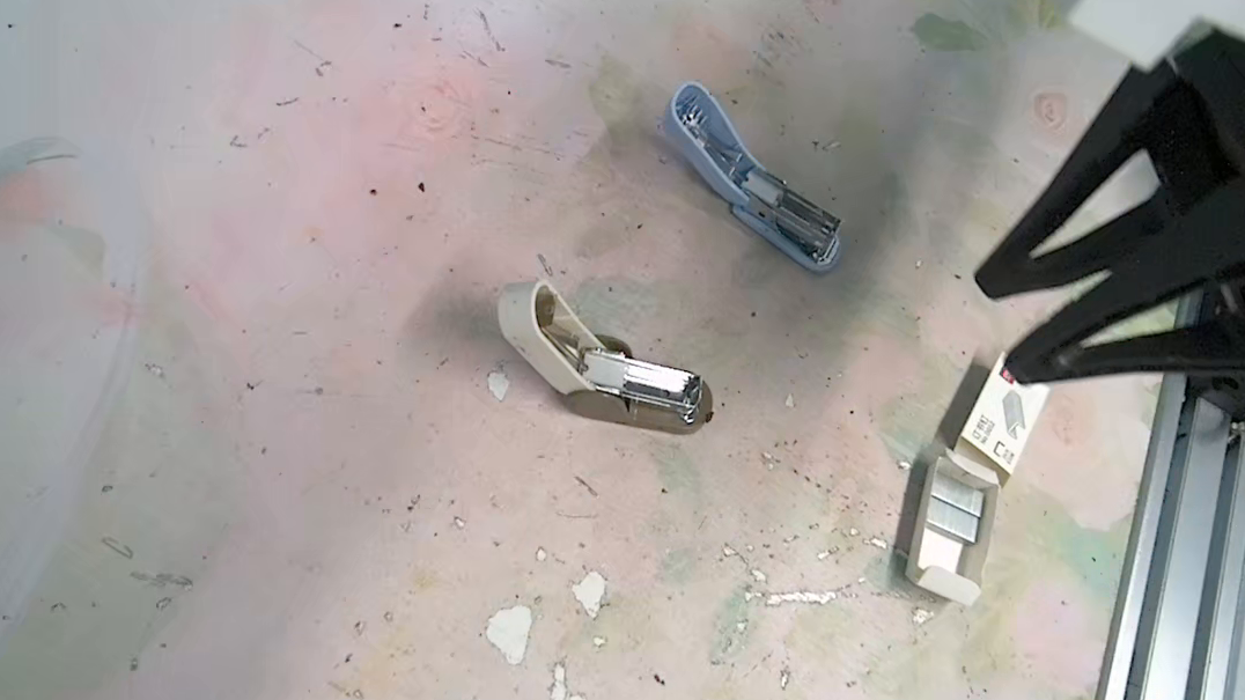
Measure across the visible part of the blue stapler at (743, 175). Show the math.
True size: about 11.2 cm
Endpoints: (670, 103), (834, 264)
Size in pixels = sqrt((834 - 670)^2 + (264 - 103)^2) = 230 px
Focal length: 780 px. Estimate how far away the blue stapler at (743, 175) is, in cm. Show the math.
Depth = focal length * true size / size in pixels = 780 * 11.2 / 230 = 38.0 cm
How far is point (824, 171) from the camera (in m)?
0.426
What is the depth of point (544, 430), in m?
0.343
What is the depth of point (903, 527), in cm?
36.5
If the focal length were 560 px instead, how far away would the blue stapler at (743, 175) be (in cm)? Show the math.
Depth = focal length * true size / size in pixels = 560 * 11.2 / 230 = 27.3 cm
